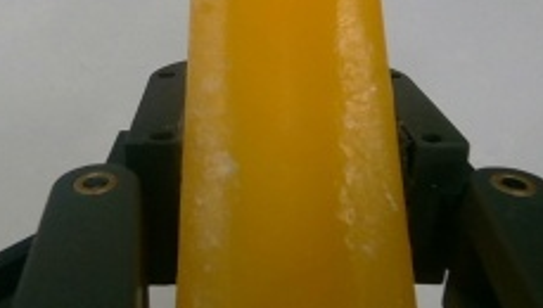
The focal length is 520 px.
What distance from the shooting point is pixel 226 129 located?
3.05 inches

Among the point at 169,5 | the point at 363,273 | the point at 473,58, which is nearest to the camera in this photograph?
the point at 363,273

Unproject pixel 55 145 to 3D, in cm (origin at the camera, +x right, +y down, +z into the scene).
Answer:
(-8.8, -0.3, 20.5)

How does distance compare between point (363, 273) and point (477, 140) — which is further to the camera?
point (477, 140)

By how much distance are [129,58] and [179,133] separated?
151 millimetres

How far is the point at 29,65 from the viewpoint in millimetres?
213

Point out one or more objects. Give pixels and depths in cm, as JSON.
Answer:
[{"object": "orange block", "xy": [285, 105], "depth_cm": 7.9}]

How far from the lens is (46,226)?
0.218 feet

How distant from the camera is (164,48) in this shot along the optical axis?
0.23m

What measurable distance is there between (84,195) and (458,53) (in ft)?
0.73

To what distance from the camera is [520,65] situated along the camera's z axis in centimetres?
25.8

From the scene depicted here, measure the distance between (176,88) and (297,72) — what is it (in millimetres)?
31

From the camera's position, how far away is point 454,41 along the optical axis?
25.5cm

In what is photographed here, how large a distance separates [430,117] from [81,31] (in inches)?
7.06

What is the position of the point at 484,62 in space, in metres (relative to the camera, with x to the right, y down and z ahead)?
(0.104, -0.045, 0.254)

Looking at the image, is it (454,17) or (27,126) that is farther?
(454,17)

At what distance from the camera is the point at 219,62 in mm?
81

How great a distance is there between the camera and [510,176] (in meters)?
0.08
